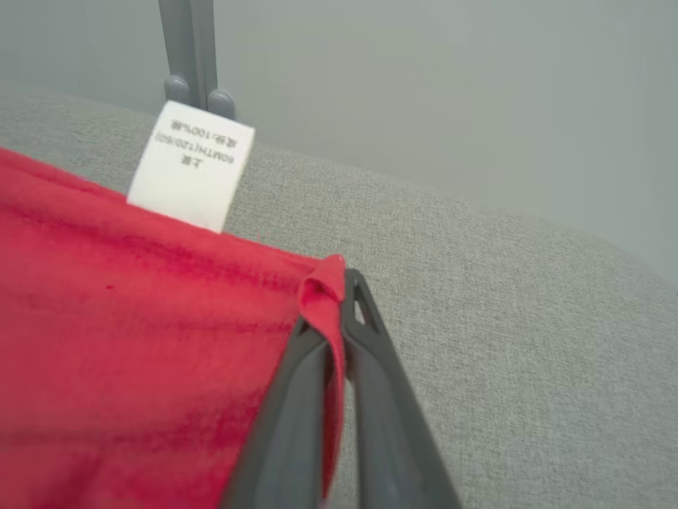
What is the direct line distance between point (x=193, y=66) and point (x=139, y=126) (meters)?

0.319 meters

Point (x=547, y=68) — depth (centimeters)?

42.8 centimeters

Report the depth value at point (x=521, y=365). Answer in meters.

0.190 meters

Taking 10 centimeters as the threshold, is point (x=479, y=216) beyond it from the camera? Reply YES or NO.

YES

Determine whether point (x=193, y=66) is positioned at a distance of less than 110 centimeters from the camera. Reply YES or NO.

YES

